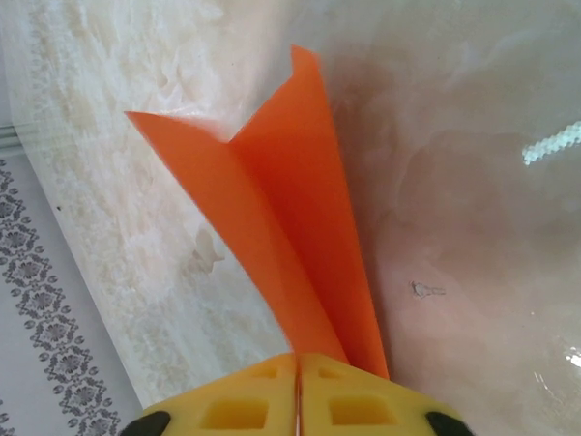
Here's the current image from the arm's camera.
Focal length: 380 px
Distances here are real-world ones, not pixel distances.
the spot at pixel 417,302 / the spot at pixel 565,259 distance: 5.2cm
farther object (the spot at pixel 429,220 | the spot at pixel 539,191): the spot at pixel 429,220
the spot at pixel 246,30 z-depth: 16.1cm
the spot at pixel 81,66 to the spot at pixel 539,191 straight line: 35.6cm
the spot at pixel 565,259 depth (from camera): 9.7cm
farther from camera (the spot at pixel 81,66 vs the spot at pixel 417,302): the spot at pixel 81,66
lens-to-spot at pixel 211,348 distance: 30.8cm
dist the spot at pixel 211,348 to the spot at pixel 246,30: 24.1cm
